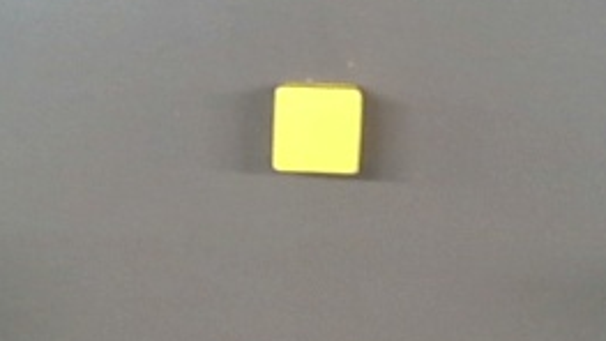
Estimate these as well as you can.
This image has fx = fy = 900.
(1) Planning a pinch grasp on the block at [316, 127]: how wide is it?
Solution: 5.3 cm
